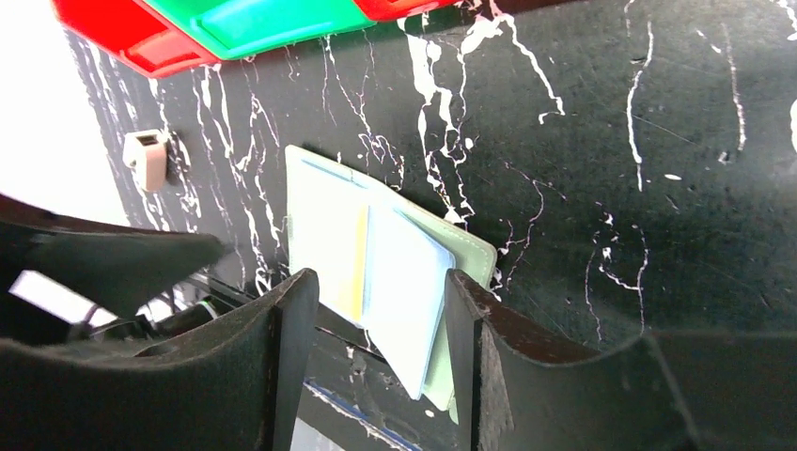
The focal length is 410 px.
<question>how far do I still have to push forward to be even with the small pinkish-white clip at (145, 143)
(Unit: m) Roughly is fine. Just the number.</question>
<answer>0.25</answer>
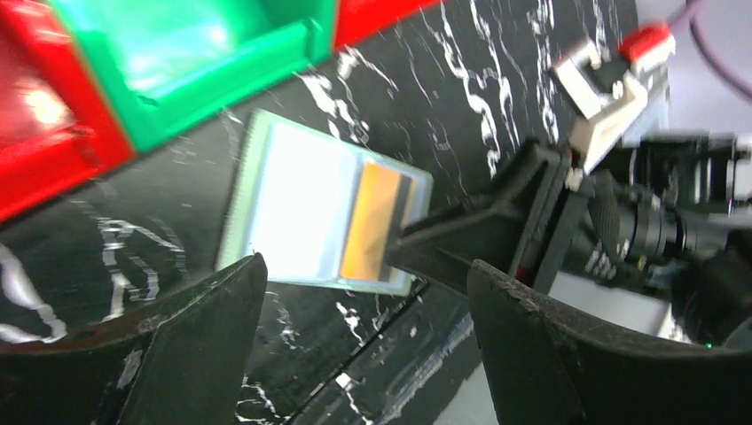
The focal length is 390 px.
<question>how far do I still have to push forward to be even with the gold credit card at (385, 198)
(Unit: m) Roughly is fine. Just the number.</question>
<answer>0.11</answer>
